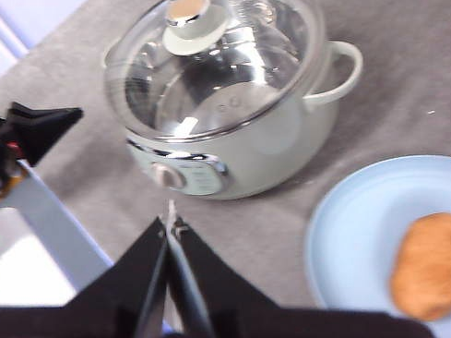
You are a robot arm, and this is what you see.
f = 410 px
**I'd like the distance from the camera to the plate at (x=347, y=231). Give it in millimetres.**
410 mm

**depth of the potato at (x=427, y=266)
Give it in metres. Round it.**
0.32 m

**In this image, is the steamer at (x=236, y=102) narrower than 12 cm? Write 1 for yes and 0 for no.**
0

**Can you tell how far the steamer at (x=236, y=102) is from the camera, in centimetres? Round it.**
54 cm

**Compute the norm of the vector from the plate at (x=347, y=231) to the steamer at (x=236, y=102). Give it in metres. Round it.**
0.21 m

